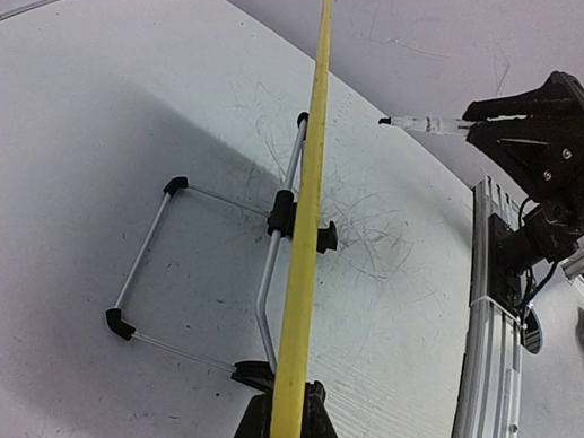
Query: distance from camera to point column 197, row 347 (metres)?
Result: 0.275 m
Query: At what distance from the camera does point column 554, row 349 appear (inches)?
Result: 20.8 in
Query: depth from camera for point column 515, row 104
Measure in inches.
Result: 7.9 in
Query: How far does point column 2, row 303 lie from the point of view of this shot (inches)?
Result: 8.4 in
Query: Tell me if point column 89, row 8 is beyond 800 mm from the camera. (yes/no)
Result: No
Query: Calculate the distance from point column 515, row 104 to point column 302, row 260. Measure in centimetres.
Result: 19.1 cm
